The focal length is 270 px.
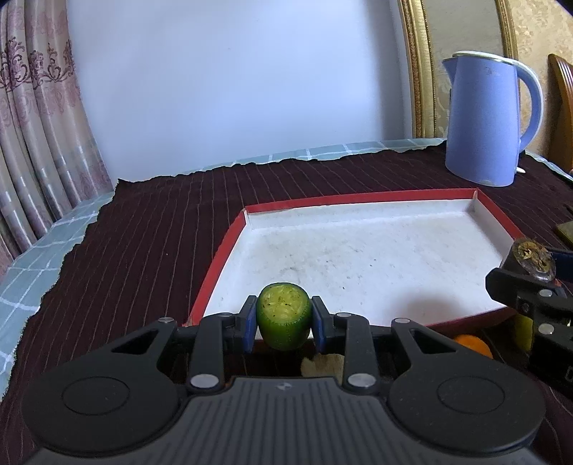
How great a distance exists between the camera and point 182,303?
0.261 metres

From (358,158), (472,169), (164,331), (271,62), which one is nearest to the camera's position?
(164,331)

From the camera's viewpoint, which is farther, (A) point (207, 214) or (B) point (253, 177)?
(B) point (253, 177)

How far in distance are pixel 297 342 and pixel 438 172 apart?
0.437m

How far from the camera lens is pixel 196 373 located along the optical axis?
64 millimetres

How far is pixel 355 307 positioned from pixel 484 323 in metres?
0.115

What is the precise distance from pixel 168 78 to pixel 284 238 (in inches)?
32.32

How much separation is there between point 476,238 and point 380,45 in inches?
27.86

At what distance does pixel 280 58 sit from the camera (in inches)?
27.74

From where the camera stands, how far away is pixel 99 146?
0.915 meters

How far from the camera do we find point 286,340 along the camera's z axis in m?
0.132

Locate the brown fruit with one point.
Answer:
(530,256)

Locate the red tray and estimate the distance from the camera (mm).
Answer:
(222, 254), 269 mm

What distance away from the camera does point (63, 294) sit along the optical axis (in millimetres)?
294

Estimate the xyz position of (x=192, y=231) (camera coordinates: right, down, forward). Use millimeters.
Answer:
(-135, -9, 378)

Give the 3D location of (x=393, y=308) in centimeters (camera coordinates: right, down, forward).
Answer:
(9.4, 6.1, 21.2)

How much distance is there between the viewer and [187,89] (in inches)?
30.78

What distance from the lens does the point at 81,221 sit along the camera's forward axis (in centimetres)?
53.2

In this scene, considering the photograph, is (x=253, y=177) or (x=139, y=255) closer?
(x=139, y=255)
